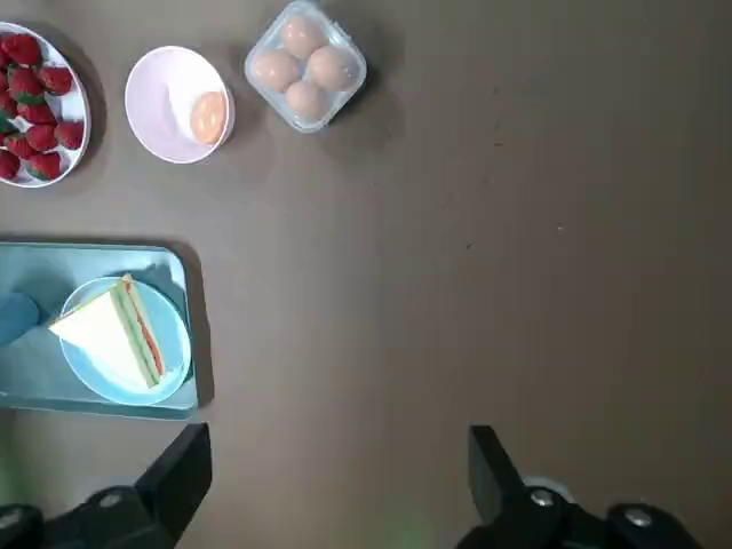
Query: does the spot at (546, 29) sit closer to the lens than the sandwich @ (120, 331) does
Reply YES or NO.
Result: YES.
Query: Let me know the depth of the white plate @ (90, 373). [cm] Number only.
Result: 60.8
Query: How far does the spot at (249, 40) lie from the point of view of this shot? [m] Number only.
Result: 0.488
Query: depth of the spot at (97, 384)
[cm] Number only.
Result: 61.1
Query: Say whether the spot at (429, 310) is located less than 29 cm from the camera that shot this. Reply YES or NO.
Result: NO.
